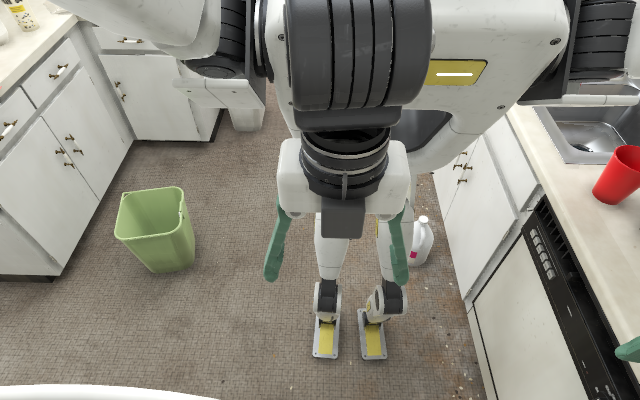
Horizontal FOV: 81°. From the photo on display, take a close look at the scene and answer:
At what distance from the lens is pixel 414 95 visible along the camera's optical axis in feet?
0.686

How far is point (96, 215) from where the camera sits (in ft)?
6.783

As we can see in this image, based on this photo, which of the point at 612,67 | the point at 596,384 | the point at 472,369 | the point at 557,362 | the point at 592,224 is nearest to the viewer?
the point at 612,67

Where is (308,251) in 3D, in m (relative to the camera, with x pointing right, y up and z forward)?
(-0.059, -0.265, 1.917)

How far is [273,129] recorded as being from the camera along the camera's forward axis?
8.409 feet

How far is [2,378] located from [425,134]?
1.888m

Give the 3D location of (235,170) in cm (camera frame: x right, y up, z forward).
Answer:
(-52.2, 18.2, 230.1)

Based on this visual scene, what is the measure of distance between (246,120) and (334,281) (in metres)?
1.624

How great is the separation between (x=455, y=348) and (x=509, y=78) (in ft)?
4.470

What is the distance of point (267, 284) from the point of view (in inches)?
70.61

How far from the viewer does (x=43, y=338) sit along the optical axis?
1.622m

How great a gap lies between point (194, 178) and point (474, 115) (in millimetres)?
1909

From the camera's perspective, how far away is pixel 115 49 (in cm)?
191.6

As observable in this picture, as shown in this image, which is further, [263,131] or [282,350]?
[263,131]

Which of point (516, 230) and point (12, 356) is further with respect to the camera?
point (12, 356)

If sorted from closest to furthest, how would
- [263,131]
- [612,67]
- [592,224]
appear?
1. [612,67]
2. [592,224]
3. [263,131]

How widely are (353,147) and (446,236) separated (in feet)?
6.139

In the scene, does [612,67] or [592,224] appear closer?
[612,67]

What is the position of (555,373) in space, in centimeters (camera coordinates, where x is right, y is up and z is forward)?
(61.3, -45.2, 97.1)

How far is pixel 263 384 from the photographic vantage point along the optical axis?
150.3 cm

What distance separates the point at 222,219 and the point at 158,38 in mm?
1664

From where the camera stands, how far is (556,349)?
3.179ft

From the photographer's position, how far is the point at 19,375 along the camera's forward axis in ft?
4.996
